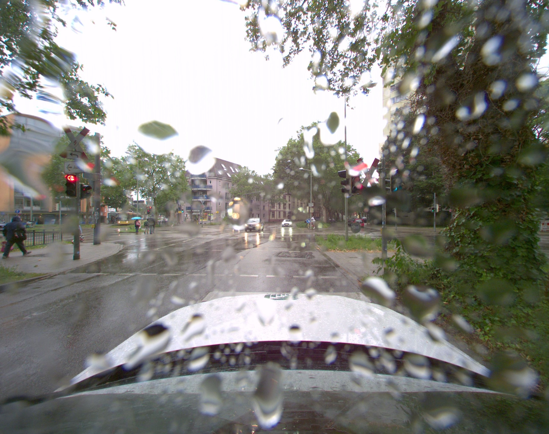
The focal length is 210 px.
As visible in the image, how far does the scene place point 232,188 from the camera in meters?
52.7

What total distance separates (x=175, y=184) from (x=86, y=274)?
37.7 m

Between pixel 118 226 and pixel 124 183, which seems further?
pixel 118 226

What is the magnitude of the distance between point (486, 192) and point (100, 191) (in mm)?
35441

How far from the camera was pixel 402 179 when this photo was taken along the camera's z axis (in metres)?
6.65

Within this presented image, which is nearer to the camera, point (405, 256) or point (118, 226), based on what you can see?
point (405, 256)

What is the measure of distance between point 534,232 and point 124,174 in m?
50.9

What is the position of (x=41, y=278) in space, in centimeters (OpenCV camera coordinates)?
(-619, 160, 536)

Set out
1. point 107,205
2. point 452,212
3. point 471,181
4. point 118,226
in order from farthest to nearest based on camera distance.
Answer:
point 118,226, point 452,212, point 471,181, point 107,205

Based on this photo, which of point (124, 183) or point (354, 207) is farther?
point (124, 183)

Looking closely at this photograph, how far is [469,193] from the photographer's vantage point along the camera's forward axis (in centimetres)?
2403

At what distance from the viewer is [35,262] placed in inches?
284

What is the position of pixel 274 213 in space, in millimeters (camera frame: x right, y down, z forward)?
(-1386, -771, 76229)

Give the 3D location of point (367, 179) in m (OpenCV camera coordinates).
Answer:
(3.04, -1.22, 7.04)

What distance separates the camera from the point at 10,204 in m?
41.1

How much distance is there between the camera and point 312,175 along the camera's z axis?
106 ft

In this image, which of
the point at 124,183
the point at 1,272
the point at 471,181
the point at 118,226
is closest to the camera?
the point at 1,272

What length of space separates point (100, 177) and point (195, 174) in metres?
47.6

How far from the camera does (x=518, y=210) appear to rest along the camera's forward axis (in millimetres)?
26343

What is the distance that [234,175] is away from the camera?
5617 centimetres

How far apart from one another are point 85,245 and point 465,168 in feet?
128

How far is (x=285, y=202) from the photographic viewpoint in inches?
2703

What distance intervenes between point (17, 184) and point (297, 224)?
189 ft
